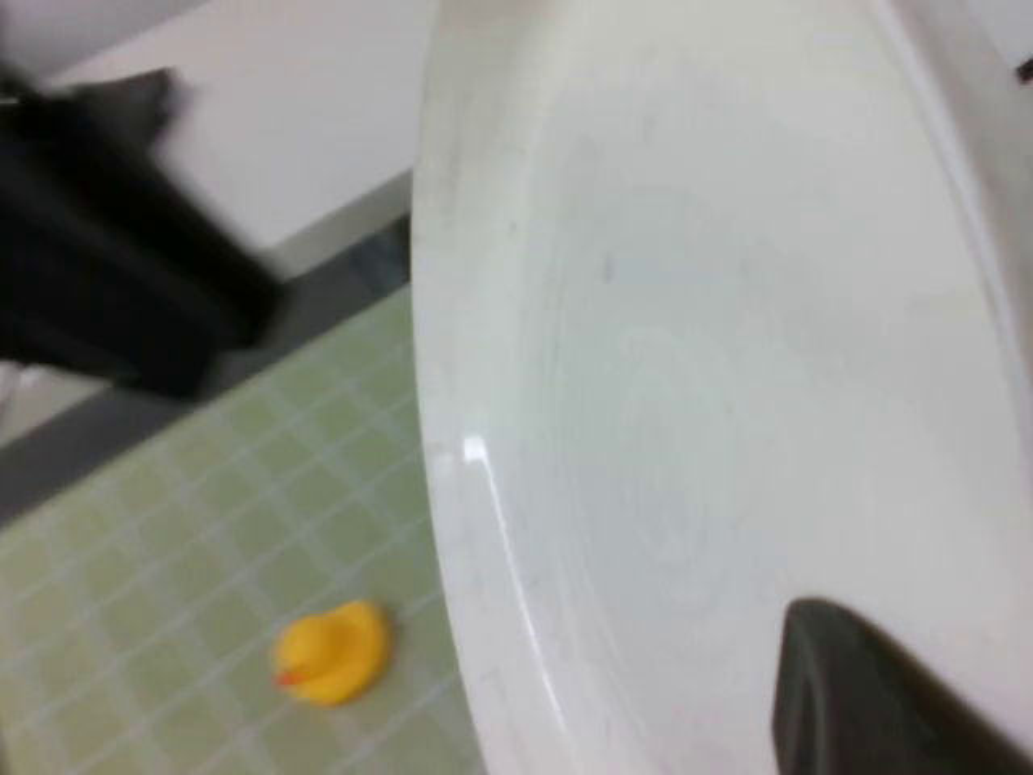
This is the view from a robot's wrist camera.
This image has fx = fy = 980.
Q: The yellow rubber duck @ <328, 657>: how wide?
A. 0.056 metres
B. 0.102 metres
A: A
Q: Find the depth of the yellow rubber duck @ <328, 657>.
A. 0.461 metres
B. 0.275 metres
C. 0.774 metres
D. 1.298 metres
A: A
